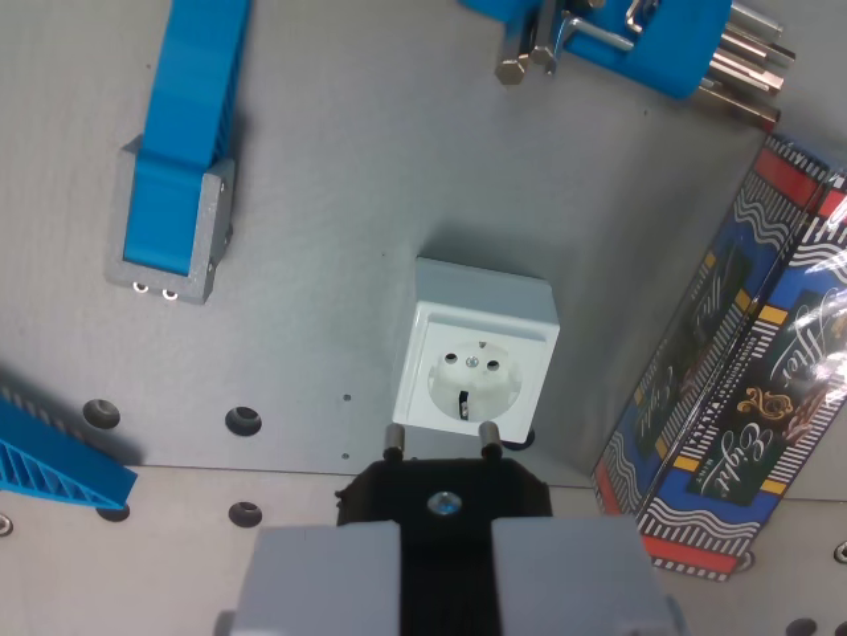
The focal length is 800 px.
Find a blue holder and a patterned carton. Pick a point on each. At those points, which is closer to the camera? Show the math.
Blue holder: pixel (45, 464), depth ≈ 37.9 cm
Patterned carton: pixel (743, 387), depth ≈ 33.0 cm
Compare the depths: 33.0 < 37.9
Closer to the camera: patterned carton
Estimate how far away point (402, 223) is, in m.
0.356
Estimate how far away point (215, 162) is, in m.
0.320
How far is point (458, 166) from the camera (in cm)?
34.4
